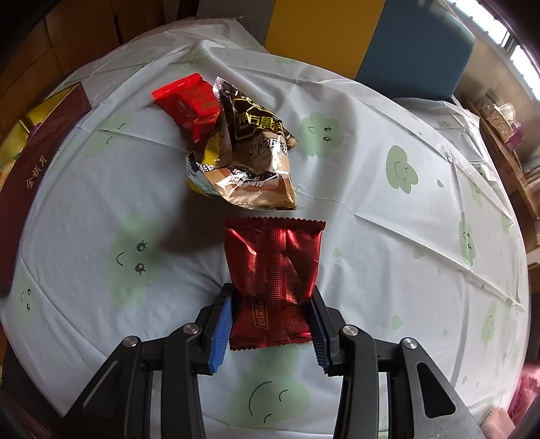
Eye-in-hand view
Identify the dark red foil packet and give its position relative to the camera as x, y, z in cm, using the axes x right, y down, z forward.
(0.3, 1.9, 10.4)
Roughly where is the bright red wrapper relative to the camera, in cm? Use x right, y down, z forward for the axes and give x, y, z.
(-7.4, -12.5, 15.4)
